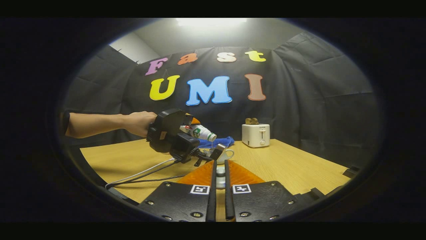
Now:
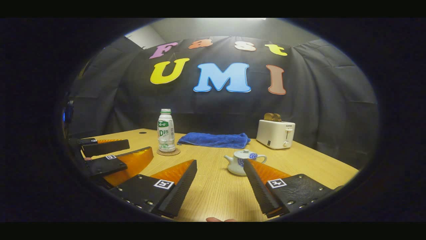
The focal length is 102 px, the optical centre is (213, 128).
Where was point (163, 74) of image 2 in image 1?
[160, 91]
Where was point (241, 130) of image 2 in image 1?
[227, 134]
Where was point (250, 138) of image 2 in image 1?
[235, 139]
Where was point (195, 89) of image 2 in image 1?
[187, 103]
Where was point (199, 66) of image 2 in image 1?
[188, 82]
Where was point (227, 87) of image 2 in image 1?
[212, 99]
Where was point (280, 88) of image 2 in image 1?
[259, 94]
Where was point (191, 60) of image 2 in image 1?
[181, 77]
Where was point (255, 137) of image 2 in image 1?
[240, 139]
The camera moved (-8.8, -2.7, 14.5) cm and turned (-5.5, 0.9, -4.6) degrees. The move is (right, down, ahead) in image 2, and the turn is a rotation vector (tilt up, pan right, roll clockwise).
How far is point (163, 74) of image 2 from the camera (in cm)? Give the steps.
Same point in image 1: (160, 91)
Lens distortion: too large to triangulate
Depth by eye ~ 60.0 cm
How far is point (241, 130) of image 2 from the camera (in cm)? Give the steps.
Same point in image 1: (227, 134)
Lens distortion: small
With the camera's turn undone = (227, 134) rotated by (5.5, -0.9, 4.6) degrees = (225, 125)
Shift in x = 225 - 241 = -16 px
Pixels from centre = 225 - 213 = 12 px
Depth = (focal length * move right - pixels from centre * move ahead) / shift = (102 * (-8.8) - 12 * 14.5) / (-16) = (-897.6 - 174) / (-16) = -1071.6 / (-16) = 67.0 cm
